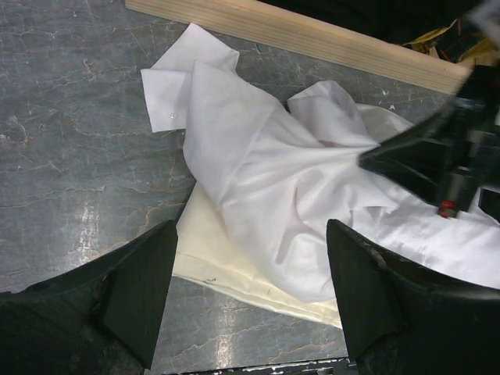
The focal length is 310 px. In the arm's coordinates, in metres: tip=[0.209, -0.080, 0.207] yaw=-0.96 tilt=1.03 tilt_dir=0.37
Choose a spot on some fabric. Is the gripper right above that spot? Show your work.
Fabric: pixel (276, 171)
Going straight down, the gripper lands at: (189, 222)
Error right in the image: about 0.067 m
Error up in the image: about 0.047 m
Image right, in the arm's axes = (cos(yaw), sin(yaw)) = (cos(-0.96), sin(-0.96)) = (0.574, -0.819)
Image up, in the arm's axes = (-sin(yaw), cos(yaw)) = (0.819, 0.574)
Move = error right * image right + error up * image up = 0.067 * (0.574, -0.819) + 0.047 * (0.819, 0.574) = (0.077, -0.028) m
Target = tip + move = (0.209, -0.080) + (0.077, -0.028) = (0.286, -0.108) m
Length of the move = sqrt(0.077^2 + (-0.028)^2) = 0.082 m
Lined up (within 0.02 m)? 0.082 >= 0.02, so no
